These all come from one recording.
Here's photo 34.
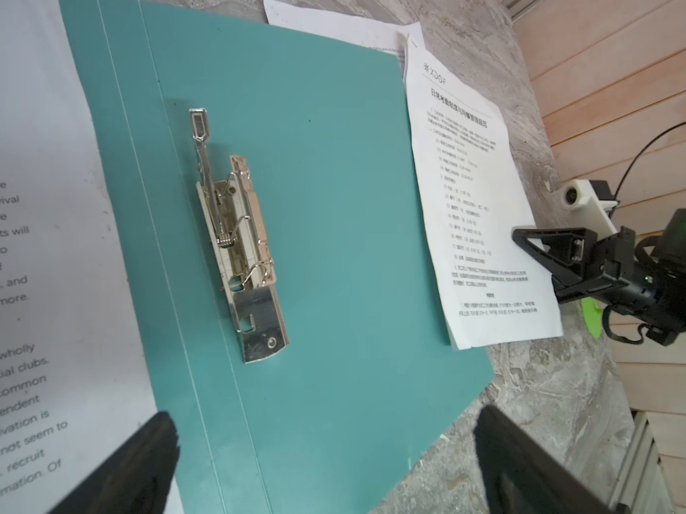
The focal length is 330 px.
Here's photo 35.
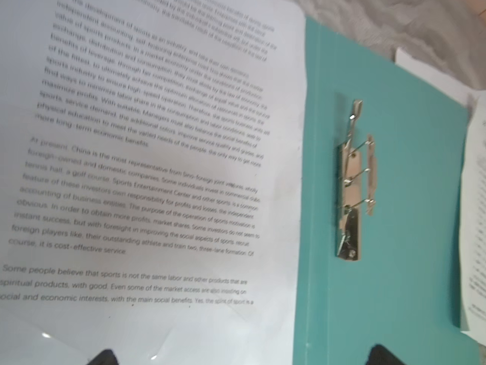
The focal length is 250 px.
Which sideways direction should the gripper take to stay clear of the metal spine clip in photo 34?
right
